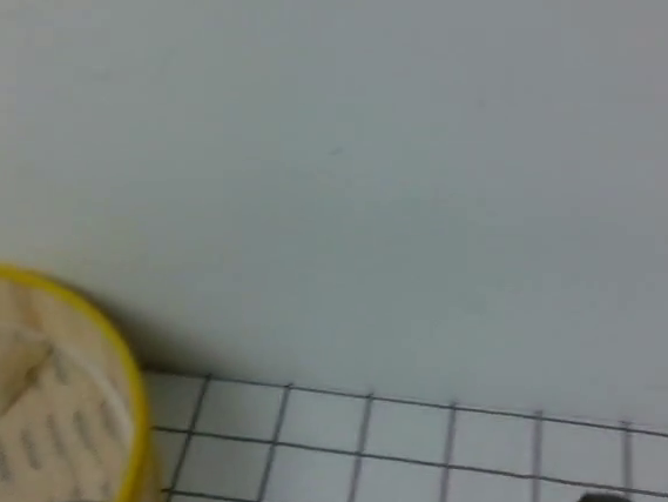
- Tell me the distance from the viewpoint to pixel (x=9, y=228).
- Around 549 millimetres.
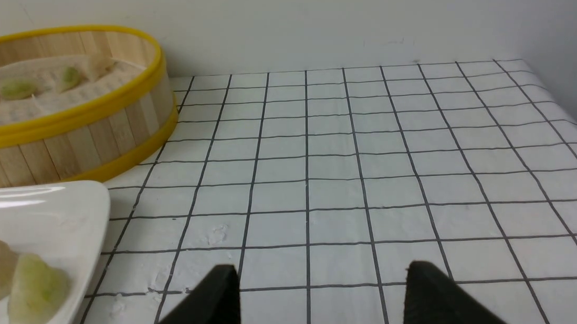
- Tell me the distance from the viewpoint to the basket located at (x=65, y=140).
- Around 373 millimetres.
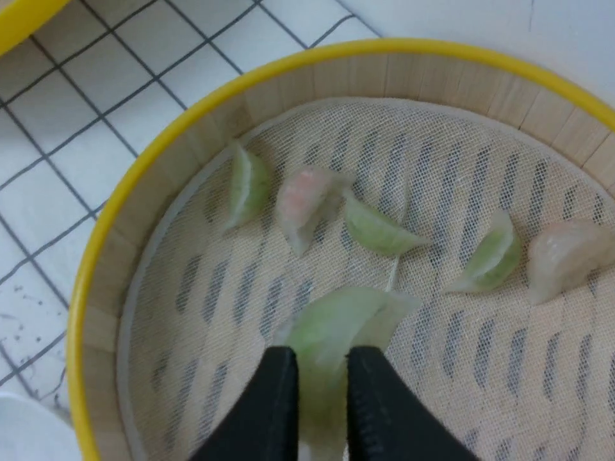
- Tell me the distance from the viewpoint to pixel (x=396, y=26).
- Around 320 millimetres.
